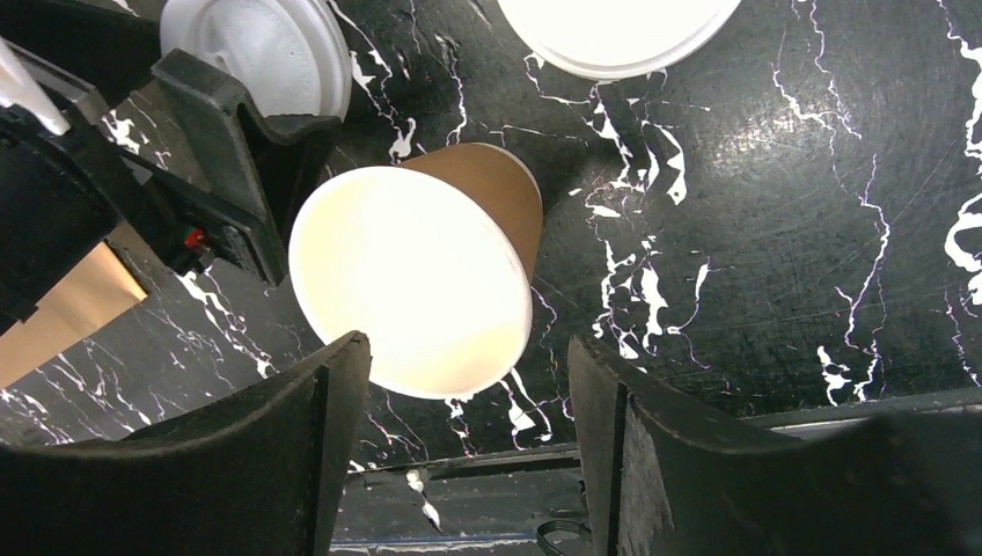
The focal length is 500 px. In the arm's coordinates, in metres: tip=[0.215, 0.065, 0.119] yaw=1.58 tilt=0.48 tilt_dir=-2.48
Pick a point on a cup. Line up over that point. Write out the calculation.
Cup: at (413, 240)
Spot straight below the gripper: (487, 305)
Gap right in the picture ≈ -0.028 m
Gap up in the picture ≈ 0.019 m
Picture right, in the arm's axes = (cos(yaw), sin(yaw)) = (cos(1.58), sin(1.58)) = (-0.009, 1.000)
Picture up, in the arm's axes = (-sin(yaw), cos(yaw)) = (-1.000, -0.009)
Move = gap right * picture right + gap up * picture up = -0.028 * (-0.009, 1.000) + 0.019 * (-1.000, -0.009) = (-0.019, -0.028) m
Target = tip + move = (0.215, 0.065) + (-0.019, -0.028) = (0.196, 0.037) m
Length of the move = sqrt((-0.019)^2 + (-0.028)^2) = 0.034 m
Already lined up (within 0.02 m)? 0.034 >= 0.02, so no
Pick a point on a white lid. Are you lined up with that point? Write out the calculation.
White lid: at (605, 39)
Spot straight below the gripper: (487, 305)
Gap right in the picture ≈ 0.026 m
Gap up in the picture ≈ 0.079 m
Picture right, in the arm's axes = (cos(yaw), sin(yaw)) = (cos(1.58), sin(1.58)) = (-0.009, 1.000)
Picture up, in the arm's axes = (-sin(yaw), cos(yaw)) = (-1.000, -0.009)
Move = gap right * picture right + gap up * picture up = 0.026 * (-0.009, 1.000) + 0.079 * (-1.000, -0.009) = (-0.079, 0.025) m
Target = tip + move = (0.215, 0.065) + (-0.079, 0.025) = (0.136, 0.090) m
Length of the move = sqrt((-0.079)^2 + 0.025^2) = 0.083 m
Lined up (within 0.02 m)? 0.083 >= 0.02, so no
